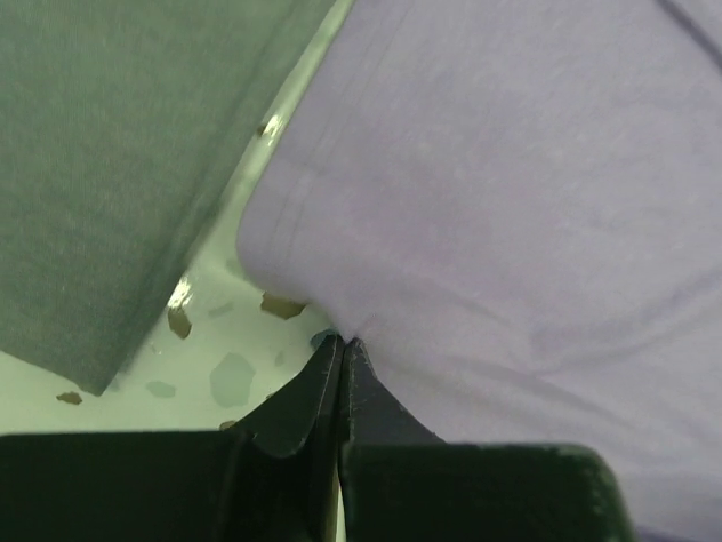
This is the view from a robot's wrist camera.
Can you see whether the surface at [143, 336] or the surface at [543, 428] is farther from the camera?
the surface at [543, 428]
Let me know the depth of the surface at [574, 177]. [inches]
8.0 inches
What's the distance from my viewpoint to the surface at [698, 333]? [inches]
8.9 inches
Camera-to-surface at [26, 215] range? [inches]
5.6 inches
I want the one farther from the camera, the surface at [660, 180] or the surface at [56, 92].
the surface at [660, 180]
